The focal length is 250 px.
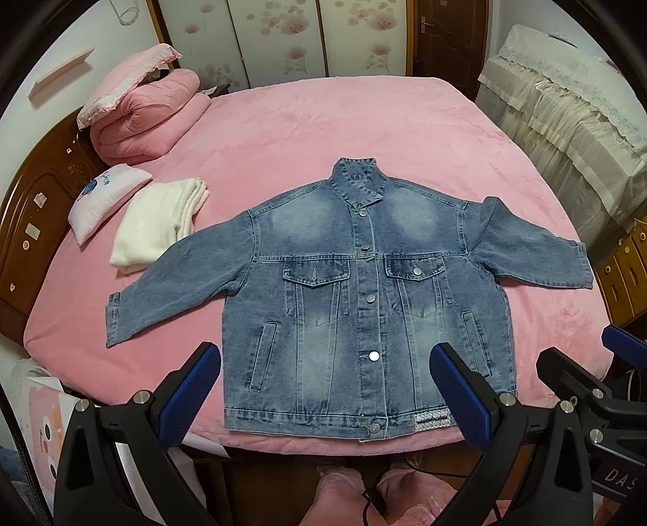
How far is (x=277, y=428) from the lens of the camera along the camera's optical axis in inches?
22.82

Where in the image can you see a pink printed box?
[41, 429]

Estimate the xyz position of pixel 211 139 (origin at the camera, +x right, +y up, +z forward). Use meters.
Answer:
(-0.749, 0.895, 1.389)

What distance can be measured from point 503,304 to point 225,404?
92.1 cm

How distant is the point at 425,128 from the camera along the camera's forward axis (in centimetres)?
120.4

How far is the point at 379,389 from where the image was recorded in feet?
1.981

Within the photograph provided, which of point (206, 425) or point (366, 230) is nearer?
point (206, 425)

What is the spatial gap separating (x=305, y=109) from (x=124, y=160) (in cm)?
150.0

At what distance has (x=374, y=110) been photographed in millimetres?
1342

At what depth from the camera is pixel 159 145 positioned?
137.5 cm

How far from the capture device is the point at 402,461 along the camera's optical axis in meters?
1.030

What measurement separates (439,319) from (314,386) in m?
0.410

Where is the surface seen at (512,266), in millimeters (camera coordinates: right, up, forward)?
(684, 23, 711)

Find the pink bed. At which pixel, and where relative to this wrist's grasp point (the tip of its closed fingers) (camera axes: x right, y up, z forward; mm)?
(323, 134), offset (7, 803, 1109)

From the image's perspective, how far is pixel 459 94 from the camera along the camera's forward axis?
1465 millimetres

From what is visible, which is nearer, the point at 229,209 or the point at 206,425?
the point at 206,425

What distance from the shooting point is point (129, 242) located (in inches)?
33.64

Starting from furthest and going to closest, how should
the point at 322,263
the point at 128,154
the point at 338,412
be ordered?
1. the point at 128,154
2. the point at 322,263
3. the point at 338,412

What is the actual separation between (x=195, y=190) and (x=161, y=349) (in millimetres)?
718
